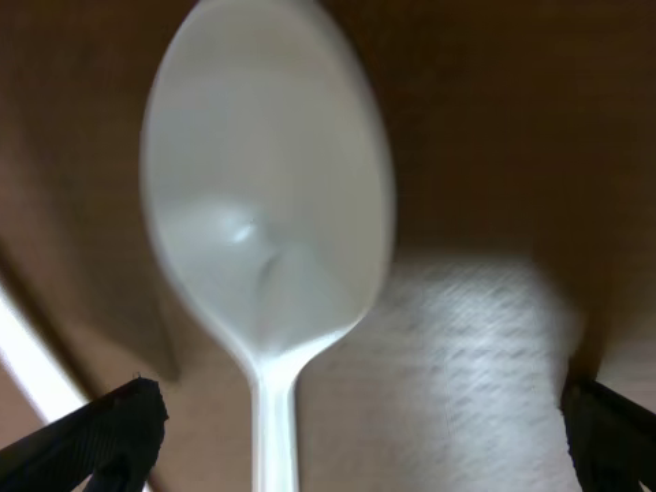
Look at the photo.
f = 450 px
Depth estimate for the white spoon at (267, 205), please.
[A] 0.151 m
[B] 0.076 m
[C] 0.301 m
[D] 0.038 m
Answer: [B]
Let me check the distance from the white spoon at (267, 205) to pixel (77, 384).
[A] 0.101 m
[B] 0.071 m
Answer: [B]
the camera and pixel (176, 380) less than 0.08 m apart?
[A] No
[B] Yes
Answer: [A]
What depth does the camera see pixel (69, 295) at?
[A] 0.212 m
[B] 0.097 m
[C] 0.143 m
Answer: [B]
